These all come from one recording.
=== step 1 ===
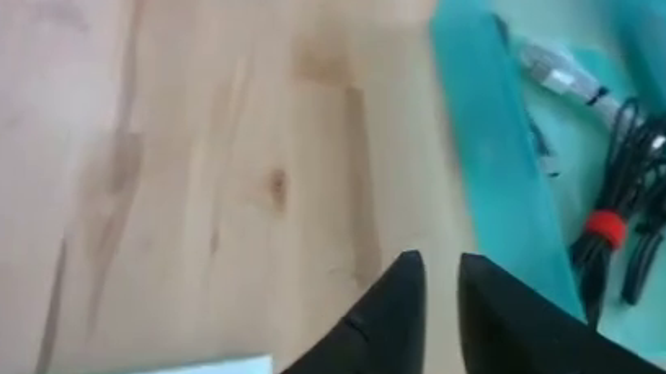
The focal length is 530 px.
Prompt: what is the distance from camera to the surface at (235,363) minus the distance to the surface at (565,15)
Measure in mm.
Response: approx. -172 mm

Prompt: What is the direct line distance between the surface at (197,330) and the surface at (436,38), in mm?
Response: approx. 228 mm

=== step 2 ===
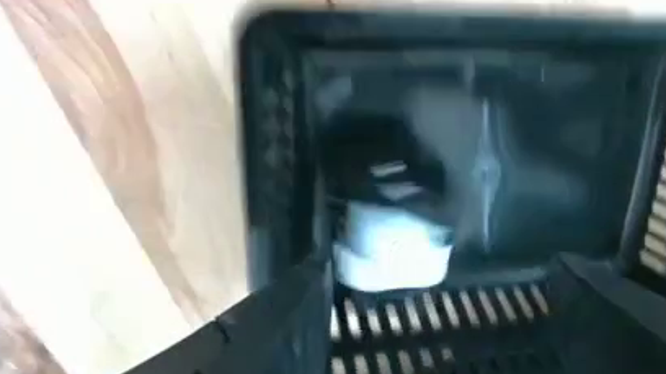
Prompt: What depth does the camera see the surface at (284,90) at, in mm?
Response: approx. 124 mm

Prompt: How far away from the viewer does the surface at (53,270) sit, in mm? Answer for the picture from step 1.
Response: approx. 214 mm

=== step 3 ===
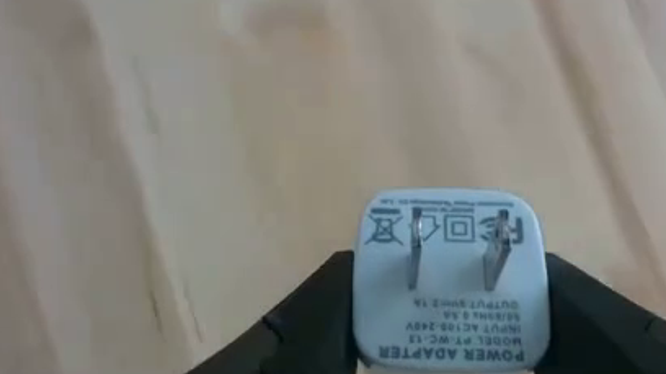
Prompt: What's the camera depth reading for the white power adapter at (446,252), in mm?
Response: approx. 88 mm

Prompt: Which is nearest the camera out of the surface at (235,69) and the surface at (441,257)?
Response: the surface at (441,257)

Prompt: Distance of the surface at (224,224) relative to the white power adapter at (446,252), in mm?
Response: approx. 133 mm

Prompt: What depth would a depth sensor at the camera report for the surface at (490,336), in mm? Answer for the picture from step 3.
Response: approx. 82 mm

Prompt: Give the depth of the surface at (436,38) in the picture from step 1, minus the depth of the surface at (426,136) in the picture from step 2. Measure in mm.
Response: 162 mm

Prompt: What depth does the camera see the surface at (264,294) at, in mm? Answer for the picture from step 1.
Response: approx. 230 mm

